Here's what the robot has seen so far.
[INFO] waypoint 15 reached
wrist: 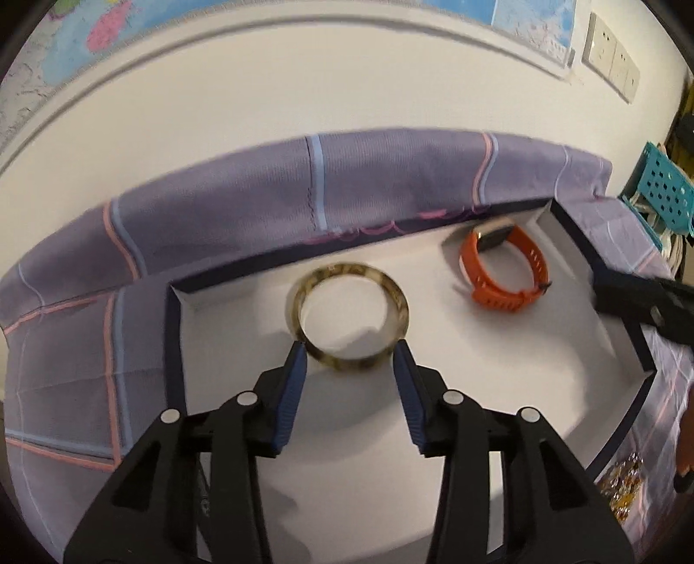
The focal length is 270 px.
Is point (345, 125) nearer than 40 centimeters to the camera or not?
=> yes
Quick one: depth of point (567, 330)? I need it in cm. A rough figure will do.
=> 14 centimeters
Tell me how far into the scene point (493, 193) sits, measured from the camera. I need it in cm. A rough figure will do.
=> 25 centimeters
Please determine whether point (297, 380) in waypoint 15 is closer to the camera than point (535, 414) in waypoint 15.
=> no
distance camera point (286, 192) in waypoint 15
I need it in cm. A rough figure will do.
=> 18 centimeters
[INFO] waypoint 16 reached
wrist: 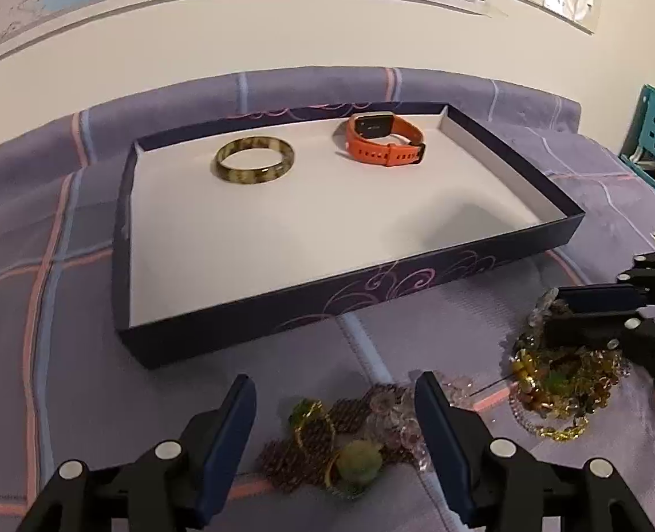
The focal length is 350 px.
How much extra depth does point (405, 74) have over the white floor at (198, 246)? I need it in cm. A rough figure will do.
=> 17 centimeters
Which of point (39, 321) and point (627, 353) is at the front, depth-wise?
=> point (627, 353)
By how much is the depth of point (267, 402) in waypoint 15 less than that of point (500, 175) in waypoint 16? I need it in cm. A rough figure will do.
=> 20 centimeters
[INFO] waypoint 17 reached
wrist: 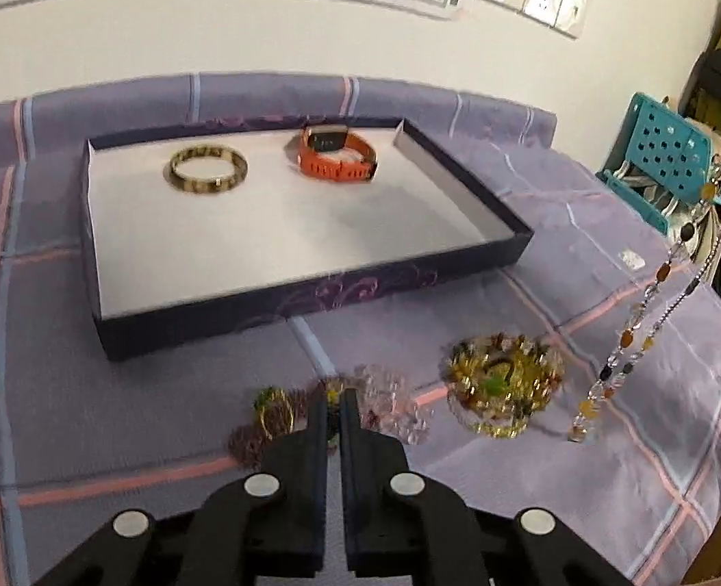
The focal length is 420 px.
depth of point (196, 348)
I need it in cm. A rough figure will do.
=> 19 centimeters
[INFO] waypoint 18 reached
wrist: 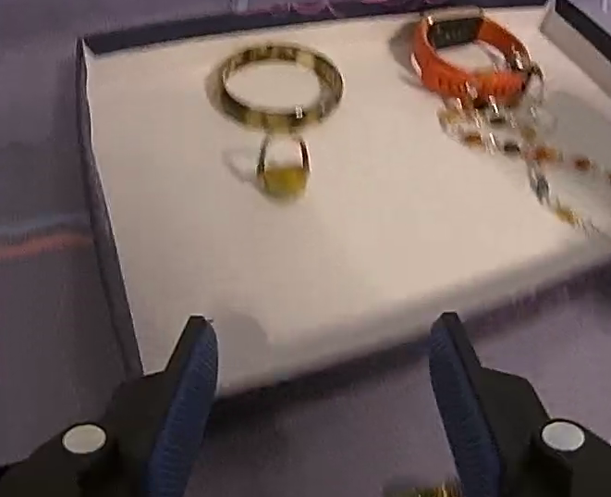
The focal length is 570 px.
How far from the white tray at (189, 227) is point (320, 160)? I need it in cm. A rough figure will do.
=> 7 centimeters
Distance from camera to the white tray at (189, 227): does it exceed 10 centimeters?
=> yes
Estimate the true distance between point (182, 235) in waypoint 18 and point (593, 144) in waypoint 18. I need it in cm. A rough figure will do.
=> 21 centimeters
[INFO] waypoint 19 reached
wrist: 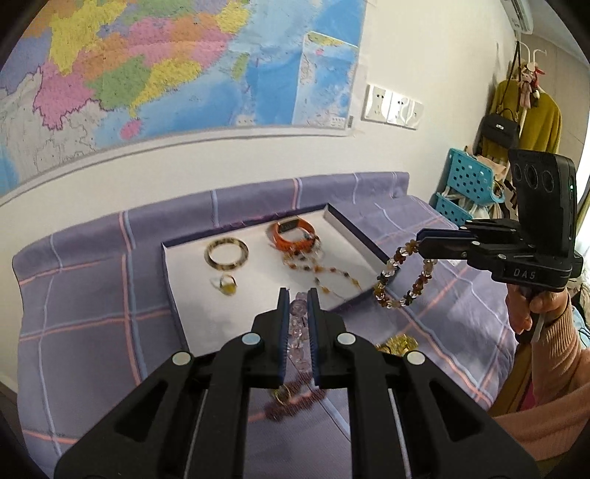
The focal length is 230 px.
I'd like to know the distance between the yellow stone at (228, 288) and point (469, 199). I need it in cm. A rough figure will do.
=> 97 centimeters
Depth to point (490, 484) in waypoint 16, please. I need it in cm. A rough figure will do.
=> 6 centimeters
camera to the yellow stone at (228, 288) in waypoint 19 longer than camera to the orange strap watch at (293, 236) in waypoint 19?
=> no
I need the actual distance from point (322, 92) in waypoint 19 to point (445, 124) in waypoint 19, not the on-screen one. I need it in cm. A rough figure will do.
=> 59 centimeters
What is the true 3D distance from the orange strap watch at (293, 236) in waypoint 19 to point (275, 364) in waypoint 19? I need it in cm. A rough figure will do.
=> 31 centimeters
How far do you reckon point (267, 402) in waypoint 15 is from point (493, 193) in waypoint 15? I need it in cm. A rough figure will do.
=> 29 centimeters
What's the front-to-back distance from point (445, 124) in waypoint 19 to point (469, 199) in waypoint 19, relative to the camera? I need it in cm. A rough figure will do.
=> 11 centimeters
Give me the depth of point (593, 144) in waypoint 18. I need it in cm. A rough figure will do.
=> 27 centimeters
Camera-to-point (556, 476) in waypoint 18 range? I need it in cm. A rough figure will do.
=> 7 centimeters
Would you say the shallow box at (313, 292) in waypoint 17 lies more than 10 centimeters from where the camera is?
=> yes
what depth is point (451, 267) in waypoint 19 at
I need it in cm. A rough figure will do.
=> 37 centimeters
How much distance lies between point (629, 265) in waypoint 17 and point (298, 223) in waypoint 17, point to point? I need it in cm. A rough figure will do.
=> 35 centimeters
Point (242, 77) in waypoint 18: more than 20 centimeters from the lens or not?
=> yes
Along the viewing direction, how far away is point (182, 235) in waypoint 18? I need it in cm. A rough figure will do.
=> 21 centimeters
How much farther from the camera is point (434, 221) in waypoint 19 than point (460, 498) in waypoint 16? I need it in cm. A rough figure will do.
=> 43 centimeters
